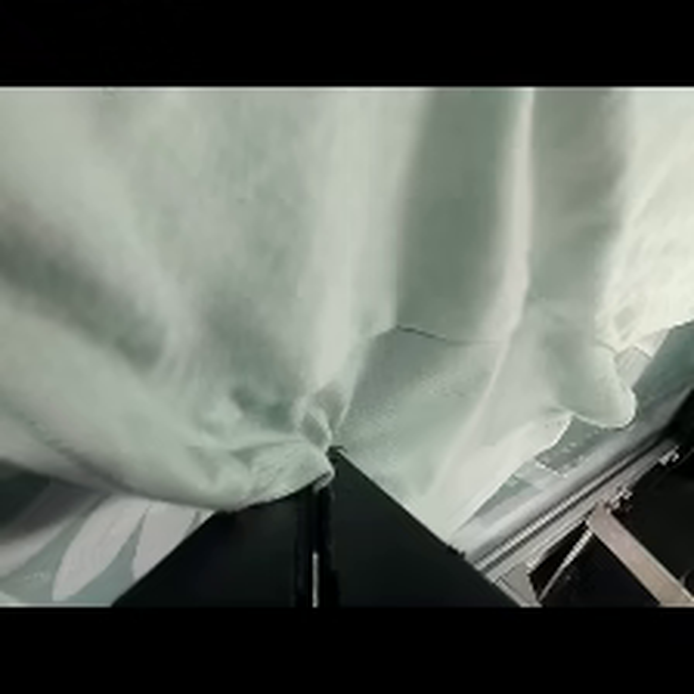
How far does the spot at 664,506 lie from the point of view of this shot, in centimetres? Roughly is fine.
62 centimetres
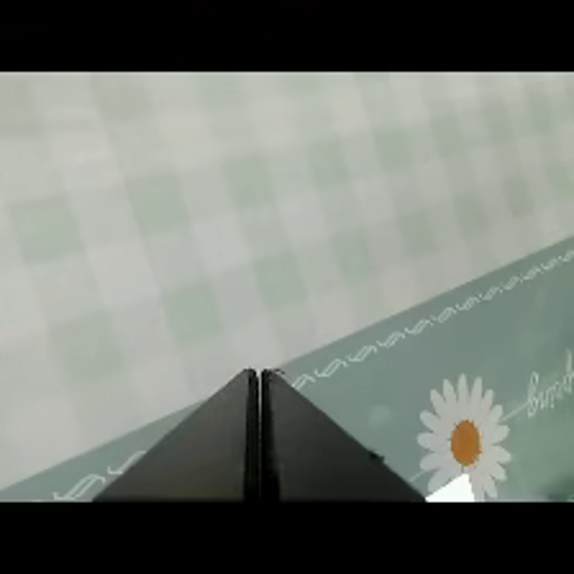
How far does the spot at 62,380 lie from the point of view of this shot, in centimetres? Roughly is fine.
38 centimetres
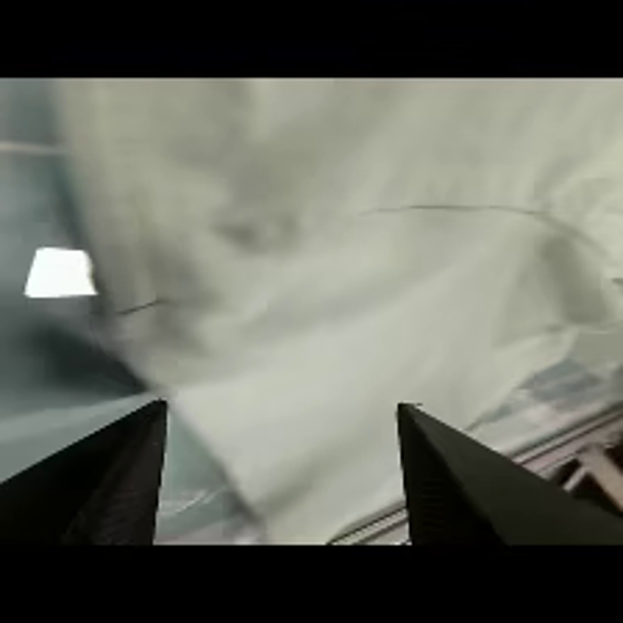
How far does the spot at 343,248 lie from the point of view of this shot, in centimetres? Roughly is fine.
20 centimetres
